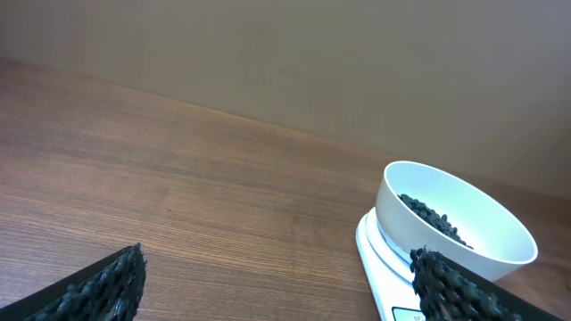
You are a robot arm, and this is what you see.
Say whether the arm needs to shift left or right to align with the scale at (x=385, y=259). Right
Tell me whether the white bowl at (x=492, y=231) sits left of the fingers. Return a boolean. False
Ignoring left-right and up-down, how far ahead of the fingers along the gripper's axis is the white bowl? 20.9 cm
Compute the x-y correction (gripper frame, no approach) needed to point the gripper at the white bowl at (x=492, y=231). 25.4 cm to the right, then 16.0 cm down
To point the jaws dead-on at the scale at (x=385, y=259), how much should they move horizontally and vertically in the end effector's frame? 11.0 cm to the right, then 16.4 cm down
